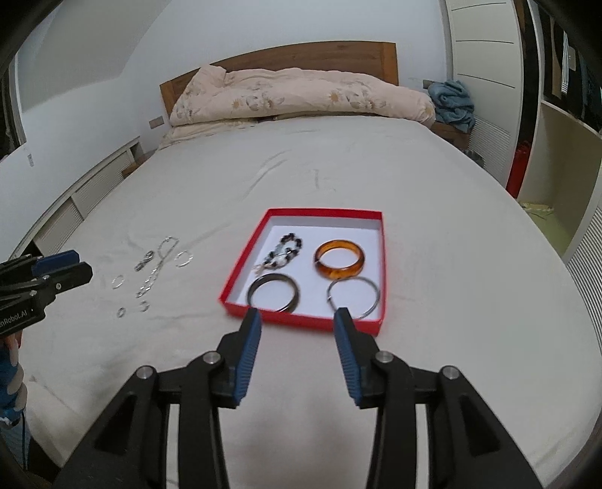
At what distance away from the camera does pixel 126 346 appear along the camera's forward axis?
0.275 metres

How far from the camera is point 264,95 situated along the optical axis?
1.070m

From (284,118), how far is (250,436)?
4.558 feet

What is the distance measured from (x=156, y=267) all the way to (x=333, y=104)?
114.8 centimetres

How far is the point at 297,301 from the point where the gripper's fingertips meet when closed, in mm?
175

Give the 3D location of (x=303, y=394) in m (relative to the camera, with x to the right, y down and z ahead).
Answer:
(0.006, 0.155, 0.219)

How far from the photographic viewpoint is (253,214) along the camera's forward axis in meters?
0.480

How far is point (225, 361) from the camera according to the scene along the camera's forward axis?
0.074 m

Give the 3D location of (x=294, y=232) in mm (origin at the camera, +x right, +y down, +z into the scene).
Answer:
(-7, -37, 411)

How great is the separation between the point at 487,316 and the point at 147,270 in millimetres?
603

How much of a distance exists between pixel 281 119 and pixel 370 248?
3.764ft

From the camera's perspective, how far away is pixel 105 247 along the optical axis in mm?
497

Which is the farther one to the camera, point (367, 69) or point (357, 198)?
point (367, 69)

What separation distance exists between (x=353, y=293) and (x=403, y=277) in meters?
0.084

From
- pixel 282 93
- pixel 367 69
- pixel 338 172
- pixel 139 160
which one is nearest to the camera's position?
pixel 338 172

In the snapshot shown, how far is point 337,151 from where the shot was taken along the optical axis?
692 mm

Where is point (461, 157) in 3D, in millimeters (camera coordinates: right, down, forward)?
(588, -348, 627)

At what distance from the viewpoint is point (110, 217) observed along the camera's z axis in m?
0.648

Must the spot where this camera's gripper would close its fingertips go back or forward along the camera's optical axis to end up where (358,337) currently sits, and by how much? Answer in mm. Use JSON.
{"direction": "back", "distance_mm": 39}

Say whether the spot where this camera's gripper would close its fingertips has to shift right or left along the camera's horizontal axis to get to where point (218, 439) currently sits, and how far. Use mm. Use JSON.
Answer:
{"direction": "left", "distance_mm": 22}

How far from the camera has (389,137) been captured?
0.781m

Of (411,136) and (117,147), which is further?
(117,147)

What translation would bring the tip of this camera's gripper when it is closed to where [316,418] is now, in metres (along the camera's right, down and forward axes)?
(0.019, 0.137, 0.069)

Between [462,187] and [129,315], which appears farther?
[462,187]

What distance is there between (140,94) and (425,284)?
2.388 m

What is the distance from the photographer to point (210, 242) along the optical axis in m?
0.434

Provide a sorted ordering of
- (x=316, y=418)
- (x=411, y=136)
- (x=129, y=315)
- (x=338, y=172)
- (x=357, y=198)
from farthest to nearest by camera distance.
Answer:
(x=411, y=136) → (x=338, y=172) → (x=357, y=198) → (x=129, y=315) → (x=316, y=418)
